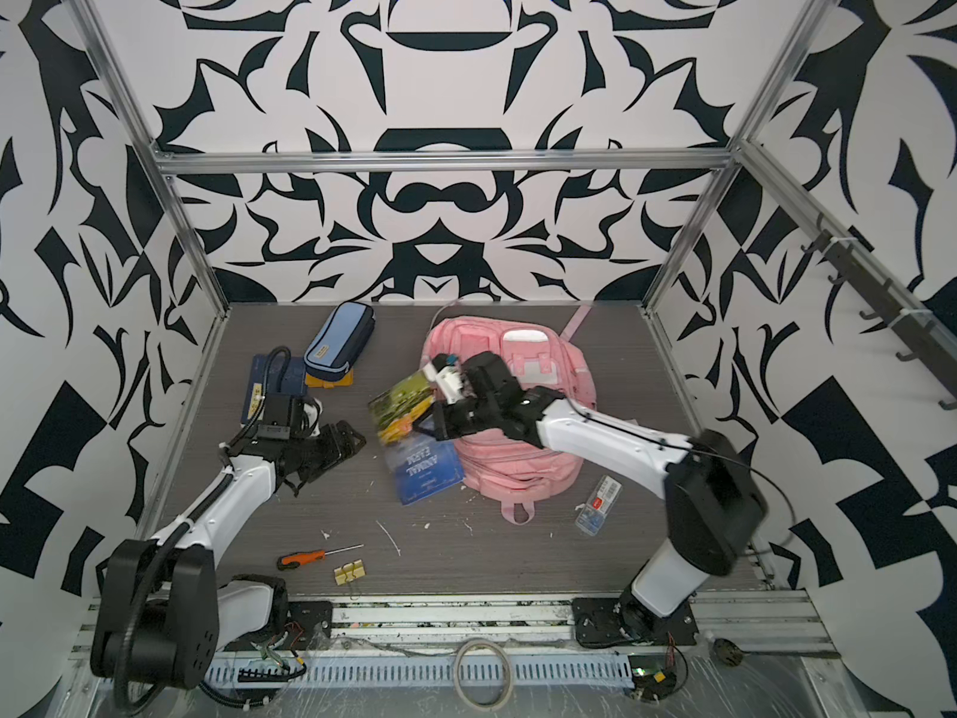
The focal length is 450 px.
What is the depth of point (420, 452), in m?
0.820
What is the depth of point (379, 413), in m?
0.883
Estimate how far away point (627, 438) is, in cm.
53.3
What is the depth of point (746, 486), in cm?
48.4
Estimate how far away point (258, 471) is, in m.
0.586
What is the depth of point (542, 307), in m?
1.239
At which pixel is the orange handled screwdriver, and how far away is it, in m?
(287, 562), 0.803 m
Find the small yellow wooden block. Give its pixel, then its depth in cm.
(344, 574), 78.6 cm
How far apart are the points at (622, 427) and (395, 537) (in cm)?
49.0
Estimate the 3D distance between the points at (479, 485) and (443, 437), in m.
0.202
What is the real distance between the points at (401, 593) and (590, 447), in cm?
44.3
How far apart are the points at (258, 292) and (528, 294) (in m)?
0.749
